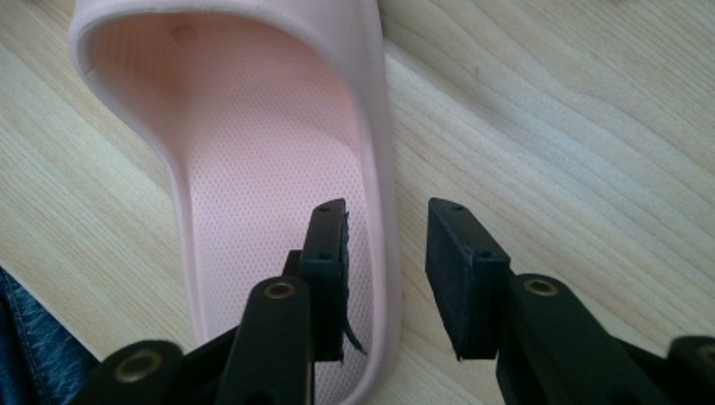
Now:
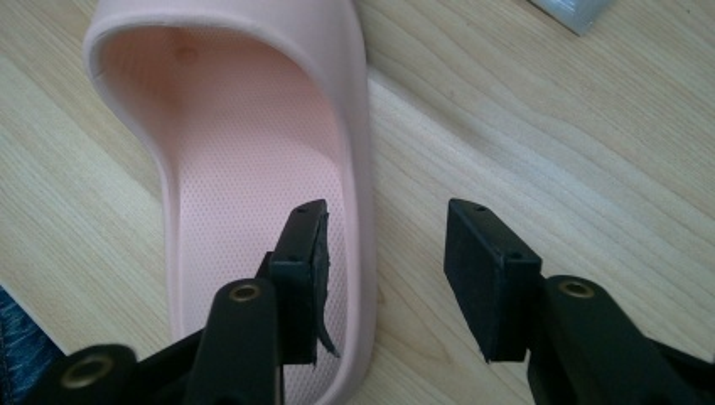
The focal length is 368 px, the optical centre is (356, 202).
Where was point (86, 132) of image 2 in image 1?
[85, 118]
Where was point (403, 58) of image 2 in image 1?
[424, 29]
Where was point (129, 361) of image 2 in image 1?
on the gripper
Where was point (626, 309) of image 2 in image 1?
[657, 304]
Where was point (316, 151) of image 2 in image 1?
[330, 140]
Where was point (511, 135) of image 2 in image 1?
[542, 117]
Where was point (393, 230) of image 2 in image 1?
[412, 221]
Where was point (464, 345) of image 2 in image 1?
hidden
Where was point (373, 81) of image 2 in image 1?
[390, 57]
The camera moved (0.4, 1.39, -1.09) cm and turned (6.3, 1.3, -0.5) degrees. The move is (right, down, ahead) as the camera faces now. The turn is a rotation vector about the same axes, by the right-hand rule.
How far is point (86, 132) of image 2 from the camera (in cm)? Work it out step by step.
Match in image 1: (85, 118)
Lens distortion: small
With the camera's turn undone = (85, 118) rotated by (-6.3, -1.3, 0.5) degrees = (78, 156)
Disparity in y = 156 - 132 = 24 px
Pixels from centre = 156 - 202 = -46 px
Depth = (focal length * move down - pixels from centre * move ahead) / disparity = (368 * 1.39 - (-46) * (-1.09)) / 24 = (511.52 - 50.14) / 24 = 461.38 / 24 = 19.2 cm
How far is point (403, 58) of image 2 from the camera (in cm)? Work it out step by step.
Match in image 1: (424, 29)
Lens distortion: small
With the camera's turn undone = (424, 29) rotated by (-6.3, -1.3, 0.5) degrees = (414, 77)
Disparity in y = 77 - 58 = 19 px
Pixels from centre = 77 - 202 = -125 px
Depth = (focal length * move down - pixels from centre * move ahead) / disparity = (368 * 1.39 - (-125) * (-1.09)) / 19 = (511.52 - 136.25) / 19 = 375.27 / 19 = 19.8 cm
